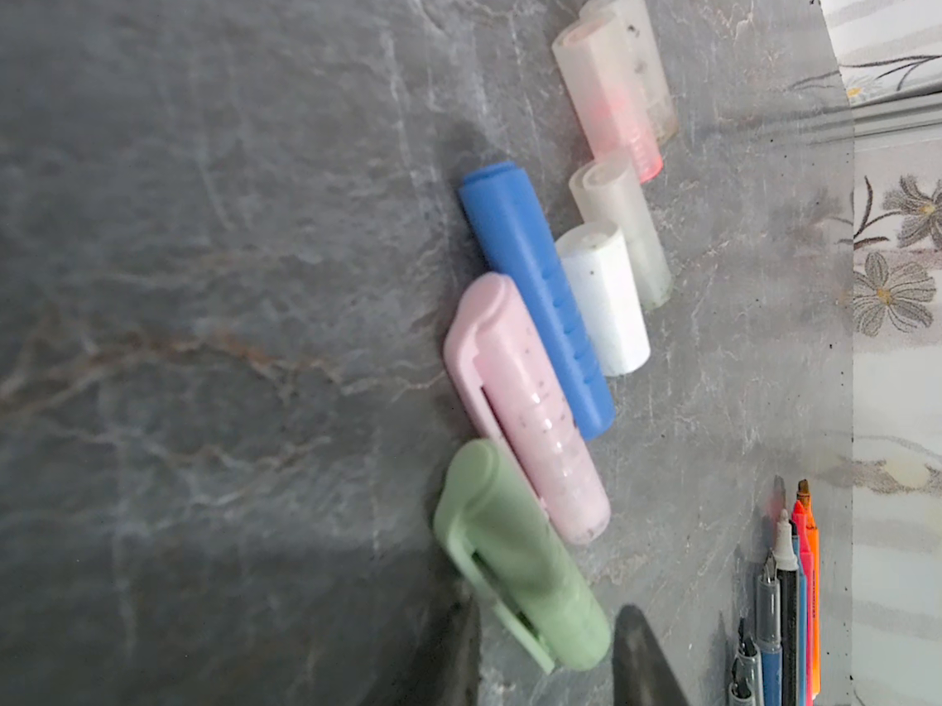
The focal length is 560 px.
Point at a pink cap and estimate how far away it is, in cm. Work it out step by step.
Position in the image: (497, 363)
Edge pixels: (480, 433), (564, 396)
Size in the image = √((564 - 480)² + (433 - 396)²) = 92 px
Actual size ≈ 1.6 cm
Distance from the camera = focal length · actual size / size in the image = 560 · 1.6 / 92 = 9.7 cm
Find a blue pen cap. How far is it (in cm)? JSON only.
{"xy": [503, 211], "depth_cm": 9.3}
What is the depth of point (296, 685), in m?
0.071
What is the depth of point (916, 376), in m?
0.673
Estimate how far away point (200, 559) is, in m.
0.062
